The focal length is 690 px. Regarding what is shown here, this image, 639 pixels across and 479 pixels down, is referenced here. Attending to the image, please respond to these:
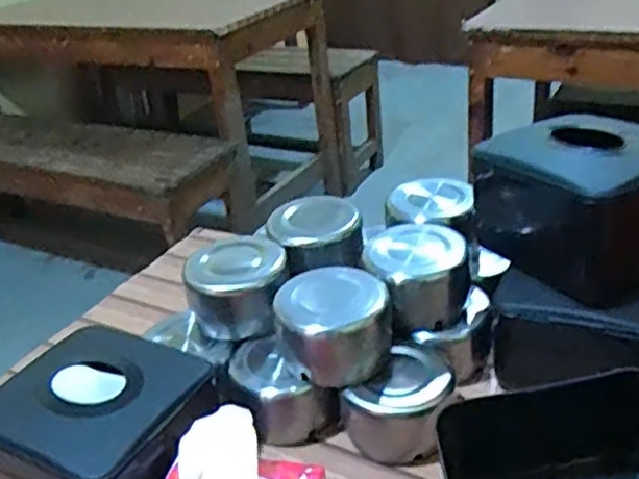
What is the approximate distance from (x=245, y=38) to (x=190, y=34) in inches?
5.69

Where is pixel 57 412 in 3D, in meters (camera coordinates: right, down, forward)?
(-0.166, 0.110, 0.435)

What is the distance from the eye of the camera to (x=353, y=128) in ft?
7.955

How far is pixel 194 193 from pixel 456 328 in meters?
1.280

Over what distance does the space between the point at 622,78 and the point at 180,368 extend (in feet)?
4.134

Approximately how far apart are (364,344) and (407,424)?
6.1cm

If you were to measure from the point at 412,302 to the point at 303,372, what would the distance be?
10.1cm

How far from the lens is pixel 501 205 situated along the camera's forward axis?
22.13 inches

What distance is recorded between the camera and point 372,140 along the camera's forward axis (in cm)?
260.9

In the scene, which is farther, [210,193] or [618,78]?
[210,193]

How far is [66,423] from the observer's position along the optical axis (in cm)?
42.6

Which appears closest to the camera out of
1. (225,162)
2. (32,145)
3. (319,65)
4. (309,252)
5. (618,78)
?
(309,252)

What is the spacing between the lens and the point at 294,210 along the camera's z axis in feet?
2.004

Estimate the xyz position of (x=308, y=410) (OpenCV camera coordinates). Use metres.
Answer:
(-0.008, 0.124, 0.497)

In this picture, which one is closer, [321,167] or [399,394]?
[399,394]

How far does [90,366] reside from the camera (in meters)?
0.454

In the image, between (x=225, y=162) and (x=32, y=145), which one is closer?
(x=225, y=162)

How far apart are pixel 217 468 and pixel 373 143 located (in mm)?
2312

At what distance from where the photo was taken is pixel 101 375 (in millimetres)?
440

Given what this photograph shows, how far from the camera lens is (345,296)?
48.0cm

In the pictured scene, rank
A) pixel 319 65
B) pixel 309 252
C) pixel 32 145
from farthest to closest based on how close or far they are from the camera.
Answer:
pixel 319 65, pixel 32 145, pixel 309 252

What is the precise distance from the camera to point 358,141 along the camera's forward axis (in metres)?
2.482

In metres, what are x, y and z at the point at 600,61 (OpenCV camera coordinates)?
(0.579, -0.365, 1.413)
